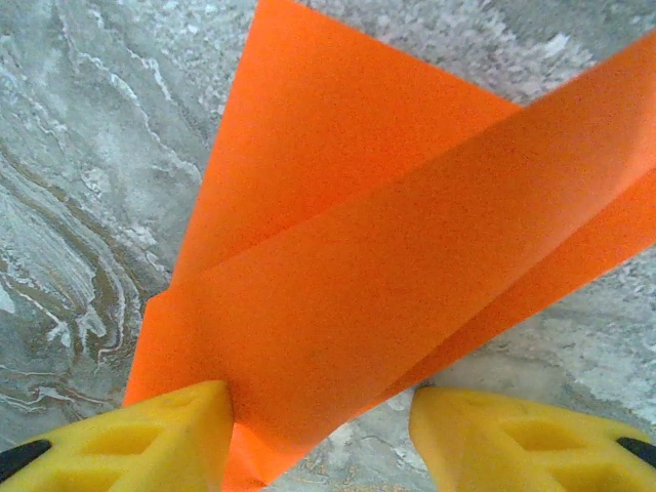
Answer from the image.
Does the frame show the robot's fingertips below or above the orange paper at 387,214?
below

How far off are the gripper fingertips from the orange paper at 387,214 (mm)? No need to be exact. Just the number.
48

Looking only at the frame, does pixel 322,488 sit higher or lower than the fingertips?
lower

